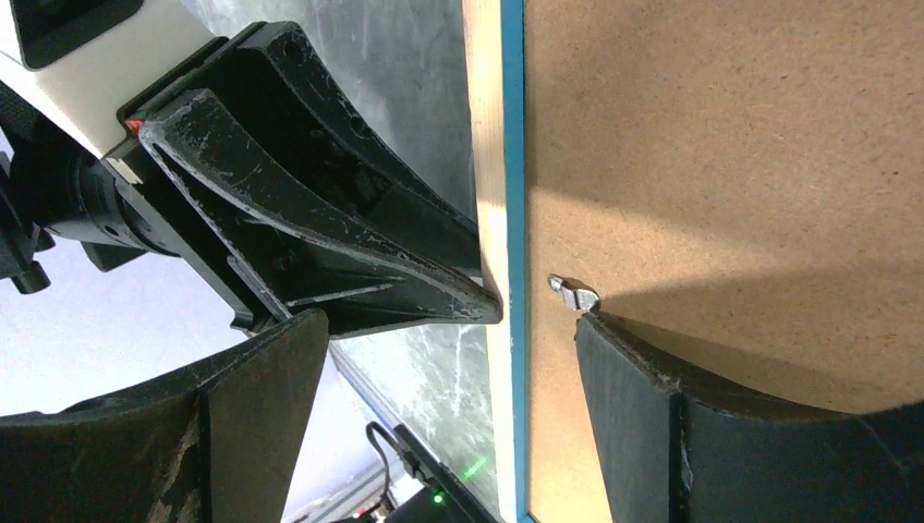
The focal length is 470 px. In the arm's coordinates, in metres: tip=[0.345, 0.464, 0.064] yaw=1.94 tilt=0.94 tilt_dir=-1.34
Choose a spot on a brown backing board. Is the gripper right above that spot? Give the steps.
Brown backing board: pixel (726, 113)
Spot straight below the gripper: (531, 273)
Error right in the picture ≈ 0.043 m
Error up in the picture ≈ 0.076 m
Picture right, in the arm's axes = (cos(yaw), sin(yaw)) = (cos(1.94), sin(1.94)) = (-0.361, 0.933)
Picture up, in the arm's axes = (-sin(yaw), cos(yaw)) = (-0.933, -0.361)
Move = error right × picture right + error up × picture up = 0.043 × (-0.361, 0.933) + 0.076 × (-0.933, -0.361) = (-0.086, 0.013) m
Target = tip + move = (0.345, 0.464) + (-0.086, 0.013) = (0.259, 0.477) m
Length of the move = √((-0.086)² + 0.013²) = 0.087 m
Lined up (within 0.02 m)? 0.087 ≥ 0.02, so no
